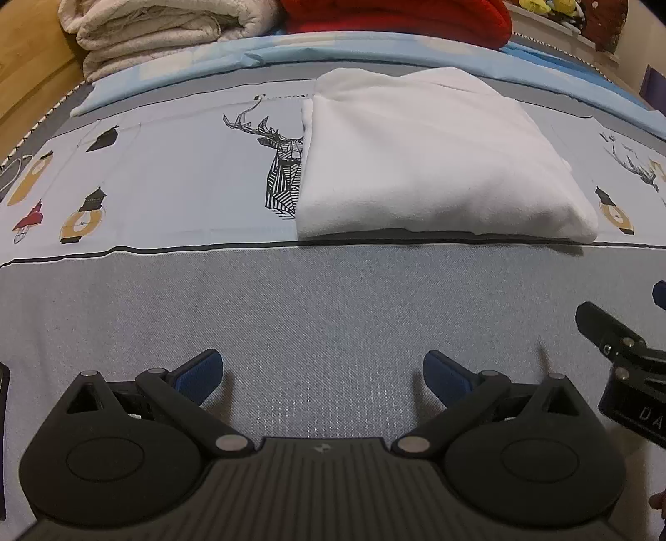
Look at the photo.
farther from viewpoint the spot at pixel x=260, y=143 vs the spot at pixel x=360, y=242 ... spot at pixel x=260, y=143
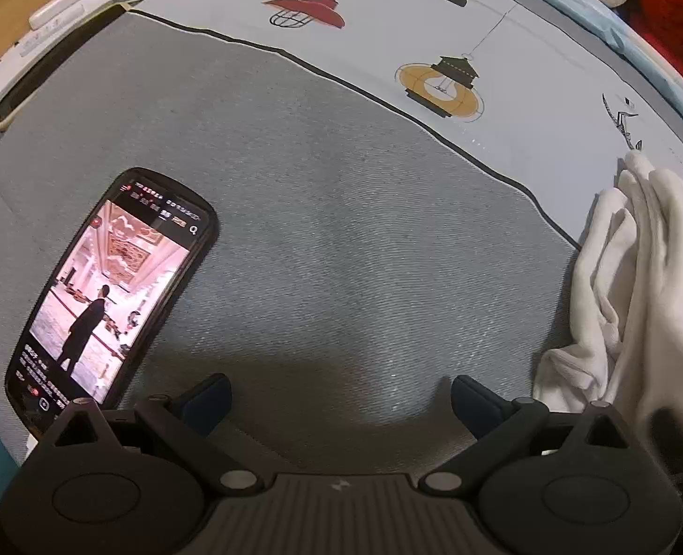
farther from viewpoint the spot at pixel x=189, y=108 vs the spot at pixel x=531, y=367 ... spot at pixel x=189, y=108
